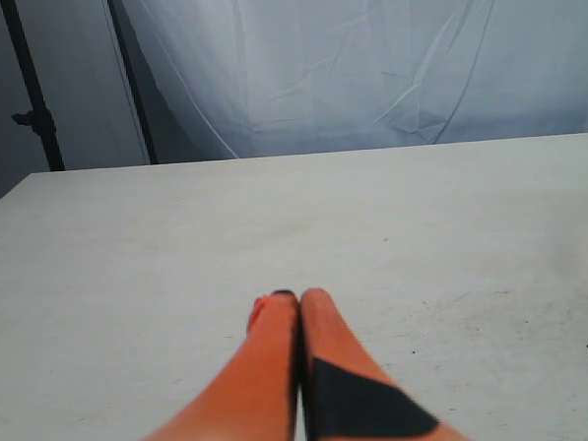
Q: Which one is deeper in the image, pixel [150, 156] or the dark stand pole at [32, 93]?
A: Pixel [150, 156] is the farther one.
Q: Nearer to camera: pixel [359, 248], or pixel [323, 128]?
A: Pixel [359, 248], I think.
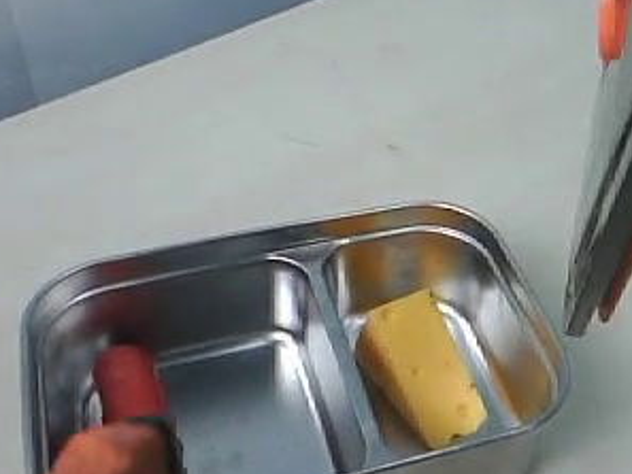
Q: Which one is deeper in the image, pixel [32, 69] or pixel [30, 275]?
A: Pixel [32, 69] is the farther one.
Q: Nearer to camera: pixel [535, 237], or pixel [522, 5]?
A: Pixel [535, 237], I think.
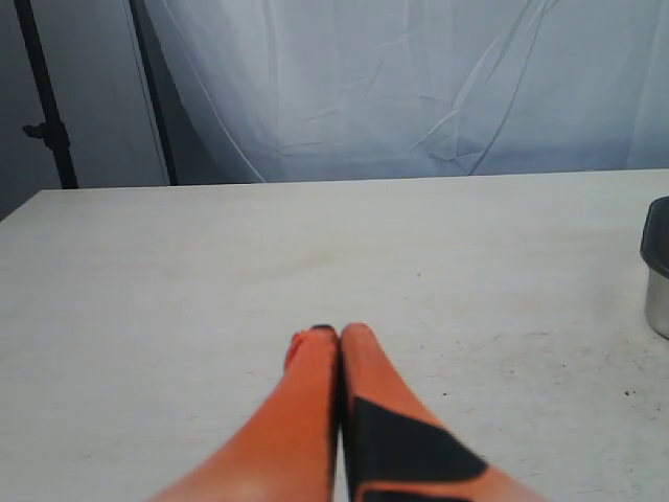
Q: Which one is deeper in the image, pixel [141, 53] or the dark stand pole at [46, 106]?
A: Pixel [141, 53] is the farther one.
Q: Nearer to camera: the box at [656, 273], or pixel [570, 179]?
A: The box at [656, 273], I think.
